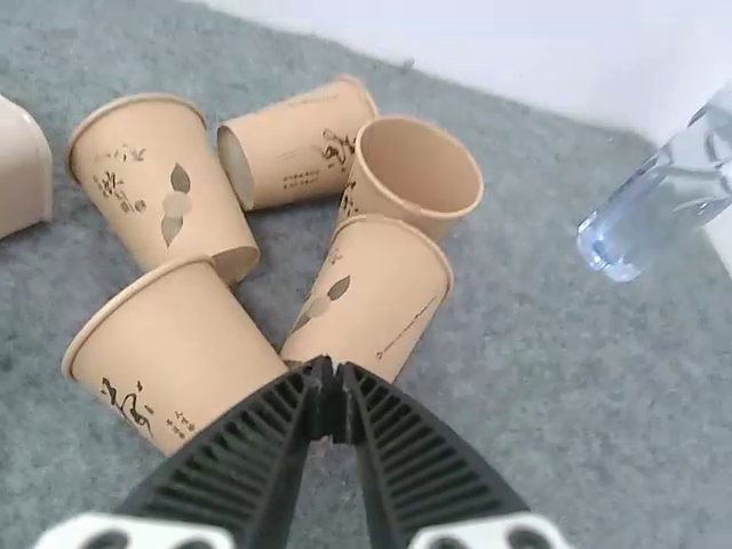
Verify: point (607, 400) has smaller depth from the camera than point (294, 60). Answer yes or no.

yes

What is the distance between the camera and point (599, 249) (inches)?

17

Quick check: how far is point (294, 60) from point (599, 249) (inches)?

12

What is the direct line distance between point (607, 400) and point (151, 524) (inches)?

13

